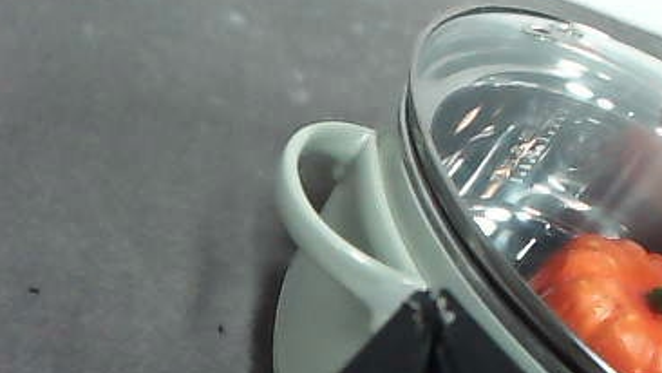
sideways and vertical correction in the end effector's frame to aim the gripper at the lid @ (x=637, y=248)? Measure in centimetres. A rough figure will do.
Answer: It's 8 cm to the right and 8 cm down.
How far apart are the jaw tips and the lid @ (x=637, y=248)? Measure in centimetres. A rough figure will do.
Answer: 22 cm from the fingertips.
